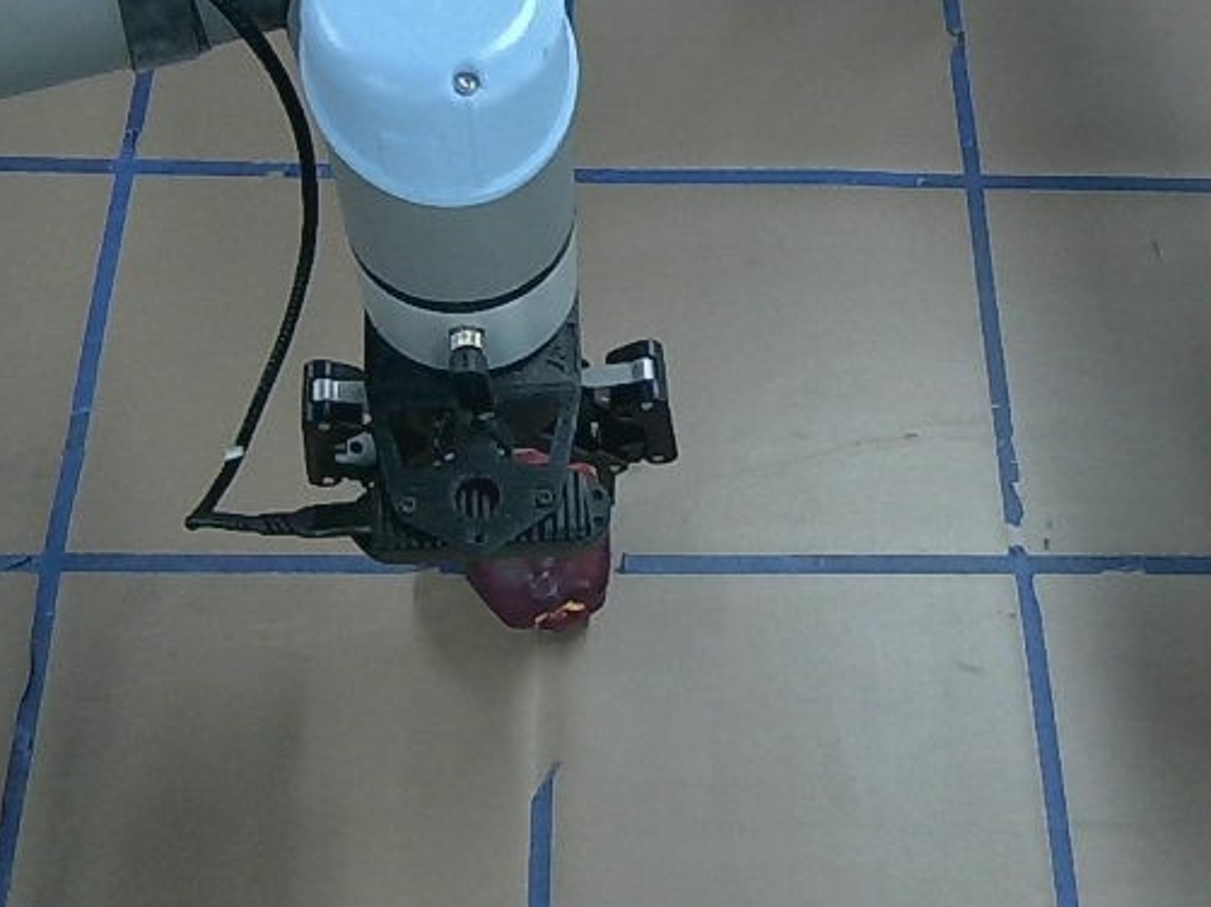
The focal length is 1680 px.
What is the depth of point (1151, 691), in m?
0.835
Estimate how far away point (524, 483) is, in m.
0.563
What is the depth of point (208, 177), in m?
0.957
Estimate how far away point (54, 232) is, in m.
0.938
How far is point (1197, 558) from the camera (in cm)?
87.0
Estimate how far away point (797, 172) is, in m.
0.981
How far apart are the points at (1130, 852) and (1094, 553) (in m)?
0.149
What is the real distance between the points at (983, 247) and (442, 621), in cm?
36.9
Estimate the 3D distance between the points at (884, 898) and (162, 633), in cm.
37.1
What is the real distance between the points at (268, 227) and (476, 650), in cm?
27.8
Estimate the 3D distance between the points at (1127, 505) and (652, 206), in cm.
30.8
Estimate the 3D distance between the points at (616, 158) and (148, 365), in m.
0.285
